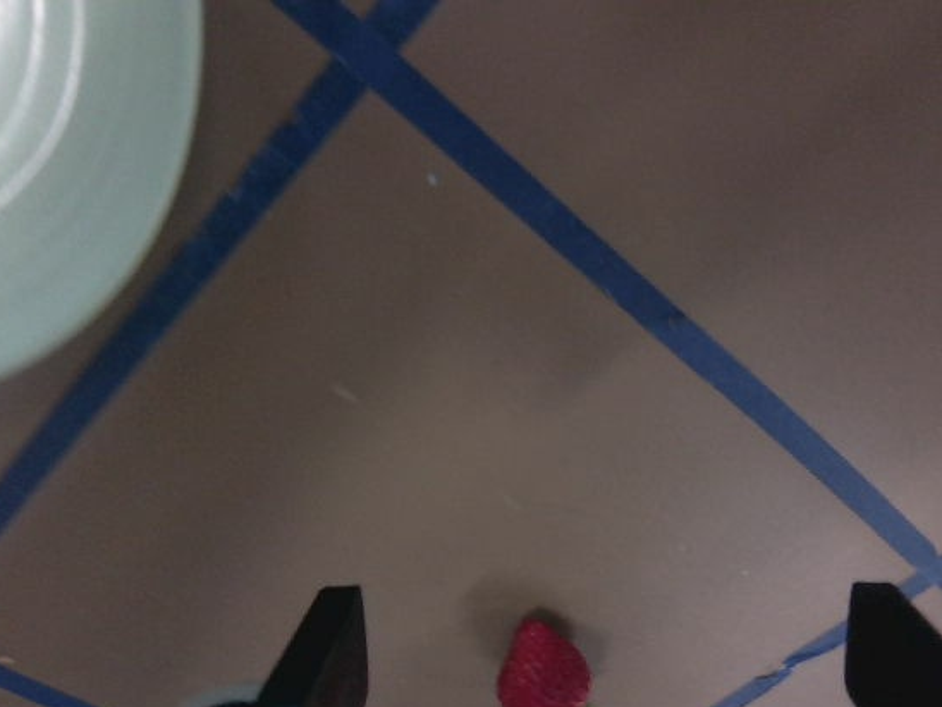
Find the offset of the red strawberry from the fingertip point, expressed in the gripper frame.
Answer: left: 1.4 cm, down: 6.7 cm, forward: 8.5 cm
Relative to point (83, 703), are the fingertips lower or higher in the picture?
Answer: higher
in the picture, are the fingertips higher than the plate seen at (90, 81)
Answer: no
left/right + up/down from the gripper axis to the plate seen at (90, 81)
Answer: left: 10.5 cm, up: 10.3 cm
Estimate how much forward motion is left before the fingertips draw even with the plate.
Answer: 2.4 cm
